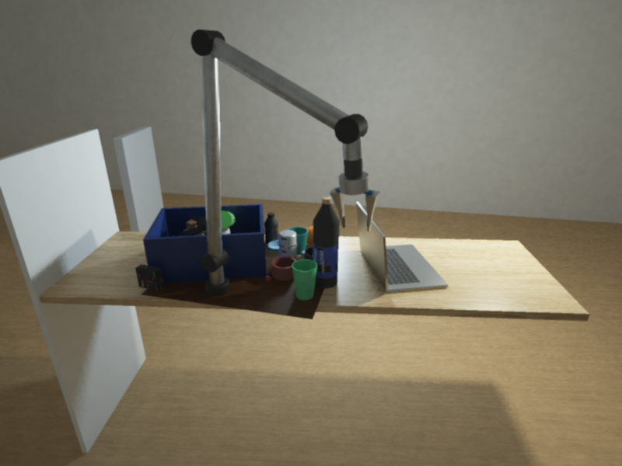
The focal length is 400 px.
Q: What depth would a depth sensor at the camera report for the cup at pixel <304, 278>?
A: 1.27 m
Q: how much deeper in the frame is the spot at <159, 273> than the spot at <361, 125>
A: 0.43 m
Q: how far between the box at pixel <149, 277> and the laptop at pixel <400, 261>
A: 0.90 m
